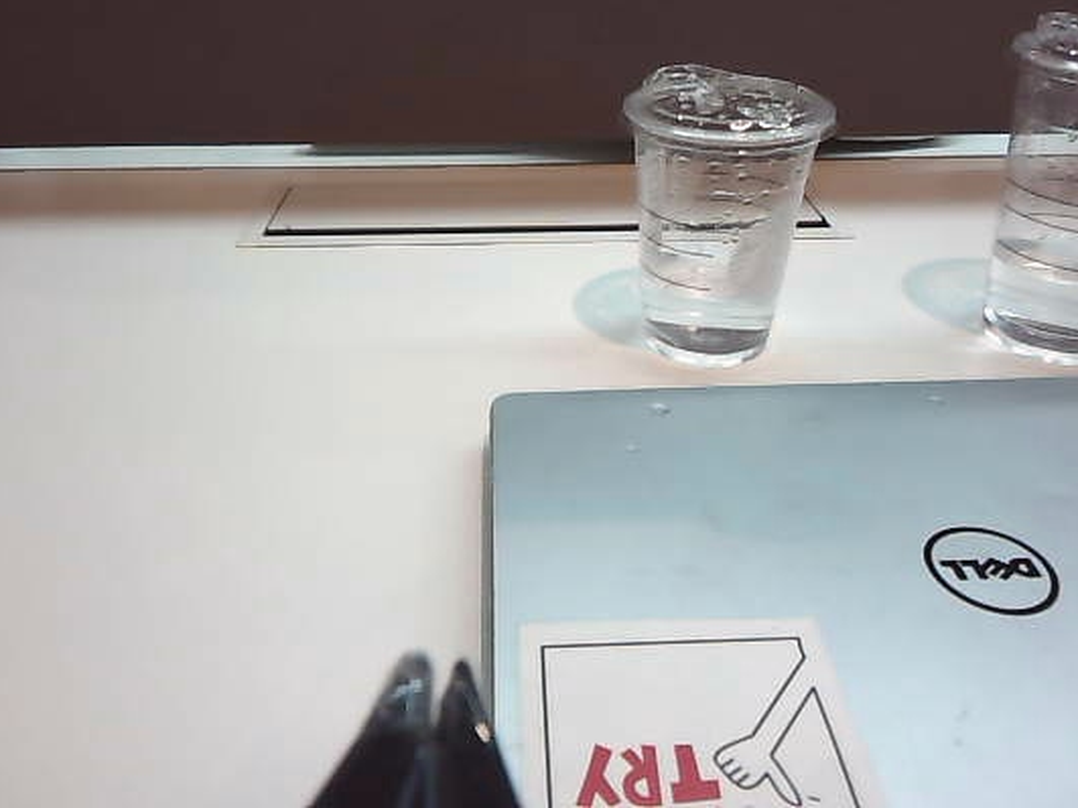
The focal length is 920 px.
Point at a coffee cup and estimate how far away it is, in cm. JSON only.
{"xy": [723, 220], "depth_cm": 41.4}
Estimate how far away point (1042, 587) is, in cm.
29.5
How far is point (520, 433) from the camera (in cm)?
37.1
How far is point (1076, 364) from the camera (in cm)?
45.6
